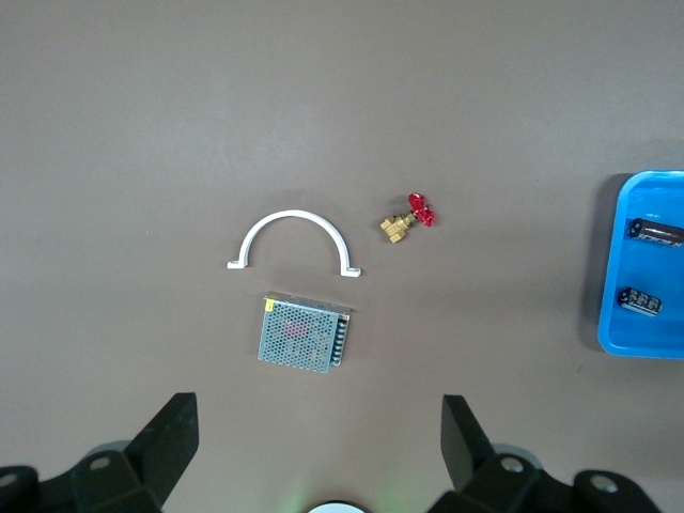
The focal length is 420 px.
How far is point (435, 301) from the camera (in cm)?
63.1
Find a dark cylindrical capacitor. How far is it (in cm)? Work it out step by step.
Position in the image: (633, 299)
Opposite edges: (619, 295), (661, 309)
Size in the image = sqrt((661 - 619)**2 + (309 - 295)**2) = 44 px
Real size ~ 6.0 cm
Depth = focal length * real size / size in the image = 420 * 6.0 / 44 = 57.3 cm
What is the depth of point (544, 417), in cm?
65.3
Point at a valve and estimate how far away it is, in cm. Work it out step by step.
Position in the image: (395, 227)
Opposite edges: (385, 232), (428, 205)
Size in the image = sqrt((428 - 385)**2 + (232 - 205)**2) = 51 px
Real size ~ 7.1 cm
Depth = focal length * real size / size in the image = 420 * 7.1 / 51 = 58.5 cm
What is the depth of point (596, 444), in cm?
65.5
